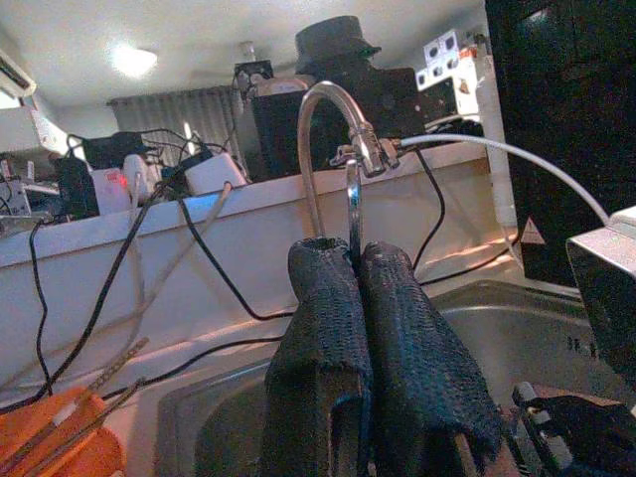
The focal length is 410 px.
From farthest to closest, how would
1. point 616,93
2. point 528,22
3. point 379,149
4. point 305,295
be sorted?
point 528,22
point 616,93
point 379,149
point 305,295

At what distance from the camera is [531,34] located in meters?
0.50

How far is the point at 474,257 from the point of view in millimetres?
696

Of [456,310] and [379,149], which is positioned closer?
[379,149]

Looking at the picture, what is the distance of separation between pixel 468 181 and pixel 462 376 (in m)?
0.67

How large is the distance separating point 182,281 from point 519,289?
491mm

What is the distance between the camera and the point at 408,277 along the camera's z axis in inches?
3.22

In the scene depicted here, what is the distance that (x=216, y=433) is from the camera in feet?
1.40

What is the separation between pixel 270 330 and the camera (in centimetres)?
58.8

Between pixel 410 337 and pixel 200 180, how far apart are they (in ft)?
1.62

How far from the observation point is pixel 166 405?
0.47m

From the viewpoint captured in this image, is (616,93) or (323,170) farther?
(323,170)

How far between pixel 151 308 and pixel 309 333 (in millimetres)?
528

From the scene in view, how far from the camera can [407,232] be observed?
0.64 metres

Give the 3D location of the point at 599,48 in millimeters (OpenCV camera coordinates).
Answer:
(308, -212, 438)

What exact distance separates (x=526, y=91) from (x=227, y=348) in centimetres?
54.0

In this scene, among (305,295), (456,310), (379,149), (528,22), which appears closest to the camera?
(305,295)

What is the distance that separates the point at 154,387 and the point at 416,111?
0.60 m

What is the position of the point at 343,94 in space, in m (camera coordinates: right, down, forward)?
(0.022, -0.147, 0.407)

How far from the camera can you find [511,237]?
645 mm

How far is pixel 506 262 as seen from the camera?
2.268 ft

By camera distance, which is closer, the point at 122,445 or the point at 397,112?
the point at 122,445

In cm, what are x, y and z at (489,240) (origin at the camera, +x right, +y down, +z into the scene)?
(30.0, 0.3, 71.4)
